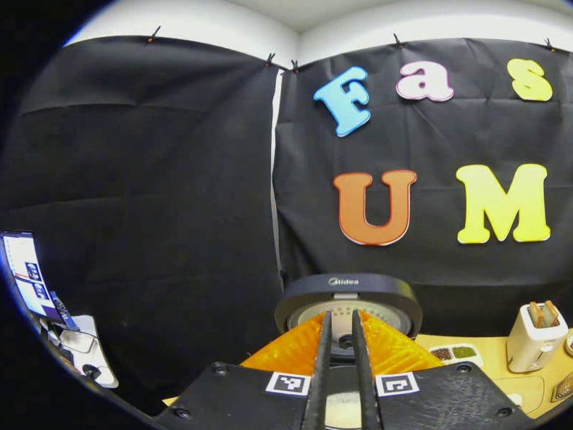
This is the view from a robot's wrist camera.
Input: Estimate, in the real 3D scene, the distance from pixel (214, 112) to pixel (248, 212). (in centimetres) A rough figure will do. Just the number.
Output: 51
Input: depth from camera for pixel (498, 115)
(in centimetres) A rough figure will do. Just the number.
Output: 47
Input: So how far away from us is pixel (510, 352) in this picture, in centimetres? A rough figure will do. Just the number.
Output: 25
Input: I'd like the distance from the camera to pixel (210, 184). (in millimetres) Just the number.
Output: 878
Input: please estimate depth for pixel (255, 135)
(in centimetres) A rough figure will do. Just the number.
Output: 100
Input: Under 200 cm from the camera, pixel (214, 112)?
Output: Yes.
